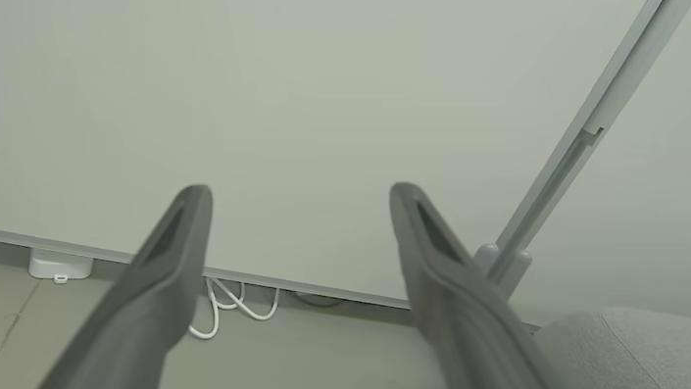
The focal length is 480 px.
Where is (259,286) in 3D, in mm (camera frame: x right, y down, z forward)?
(-166, 177, 931)

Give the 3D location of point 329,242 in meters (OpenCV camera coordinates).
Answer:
(-0.027, 0.081, 0.825)

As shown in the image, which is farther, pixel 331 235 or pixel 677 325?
pixel 331 235

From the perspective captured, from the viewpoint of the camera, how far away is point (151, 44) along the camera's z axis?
23.40 inches

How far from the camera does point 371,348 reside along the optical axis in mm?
906

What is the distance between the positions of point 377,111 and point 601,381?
43.9 cm

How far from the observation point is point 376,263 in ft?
2.856

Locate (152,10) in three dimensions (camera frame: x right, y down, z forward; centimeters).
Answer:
(-24.2, -23.2, 57.3)

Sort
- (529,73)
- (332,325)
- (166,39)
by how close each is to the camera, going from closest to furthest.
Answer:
(166,39), (529,73), (332,325)

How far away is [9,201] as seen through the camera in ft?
2.178

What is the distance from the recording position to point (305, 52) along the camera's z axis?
64.3 centimetres

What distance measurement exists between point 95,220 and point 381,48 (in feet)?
1.634

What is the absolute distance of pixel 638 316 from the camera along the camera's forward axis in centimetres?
64.0

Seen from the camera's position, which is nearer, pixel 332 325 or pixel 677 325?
pixel 677 325

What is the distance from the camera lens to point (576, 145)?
0.832 metres

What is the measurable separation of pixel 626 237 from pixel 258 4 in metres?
0.830

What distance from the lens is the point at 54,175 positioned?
2.159 ft

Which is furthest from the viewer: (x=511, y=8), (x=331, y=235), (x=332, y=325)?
(x=332, y=325)

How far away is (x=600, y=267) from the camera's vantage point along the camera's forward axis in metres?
1.004

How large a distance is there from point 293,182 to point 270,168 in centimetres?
4.6

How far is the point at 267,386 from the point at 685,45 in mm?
849

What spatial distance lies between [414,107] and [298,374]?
46.5 centimetres

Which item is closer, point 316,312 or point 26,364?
point 26,364
